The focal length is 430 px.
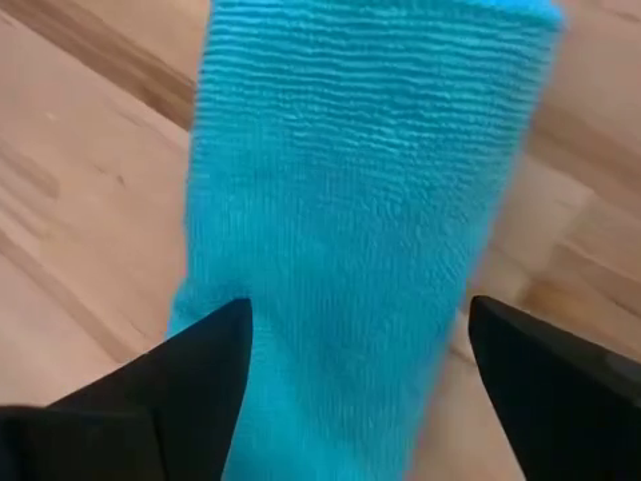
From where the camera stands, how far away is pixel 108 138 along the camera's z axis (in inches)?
6.49

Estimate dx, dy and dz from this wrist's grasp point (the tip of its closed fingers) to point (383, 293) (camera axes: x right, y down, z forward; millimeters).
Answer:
(6, -4, 13)

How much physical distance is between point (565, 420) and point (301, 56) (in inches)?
4.11

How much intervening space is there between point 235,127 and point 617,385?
0.112 metres

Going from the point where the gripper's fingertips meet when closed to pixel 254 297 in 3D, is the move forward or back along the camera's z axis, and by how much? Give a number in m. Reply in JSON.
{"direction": "forward", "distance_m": 0.030}

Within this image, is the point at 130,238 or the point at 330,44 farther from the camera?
the point at 130,238

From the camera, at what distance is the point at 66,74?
0.170m

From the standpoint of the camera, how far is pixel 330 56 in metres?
0.116

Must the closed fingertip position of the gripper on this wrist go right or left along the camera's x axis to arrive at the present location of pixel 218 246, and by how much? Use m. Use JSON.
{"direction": "left", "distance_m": 0.045}

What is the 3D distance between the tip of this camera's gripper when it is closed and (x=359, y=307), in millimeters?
17

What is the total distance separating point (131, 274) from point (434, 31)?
0.135m

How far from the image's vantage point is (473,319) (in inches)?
4.10

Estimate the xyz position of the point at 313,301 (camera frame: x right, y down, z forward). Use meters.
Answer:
(-0.002, 0.018, 0.131)

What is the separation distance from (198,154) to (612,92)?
11.4 cm

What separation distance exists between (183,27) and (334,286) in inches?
3.97

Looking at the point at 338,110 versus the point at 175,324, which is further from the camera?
the point at 175,324

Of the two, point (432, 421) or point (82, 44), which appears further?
point (82, 44)

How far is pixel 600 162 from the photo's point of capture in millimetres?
103

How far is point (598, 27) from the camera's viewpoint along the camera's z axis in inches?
3.94

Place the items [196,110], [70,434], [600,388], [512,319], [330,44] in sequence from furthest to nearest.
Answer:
1. [196,110]
2. [330,44]
3. [512,319]
4. [600,388]
5. [70,434]

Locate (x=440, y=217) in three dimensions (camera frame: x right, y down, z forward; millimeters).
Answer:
(31, -6, 114)

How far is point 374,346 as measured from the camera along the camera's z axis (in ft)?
0.414

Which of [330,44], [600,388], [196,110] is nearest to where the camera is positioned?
[600,388]

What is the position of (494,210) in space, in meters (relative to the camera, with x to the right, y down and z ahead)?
(0.045, -0.008, 0.112)

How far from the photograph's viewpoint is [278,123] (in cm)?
12.6

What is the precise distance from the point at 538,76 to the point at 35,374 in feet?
0.757

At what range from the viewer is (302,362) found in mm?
136
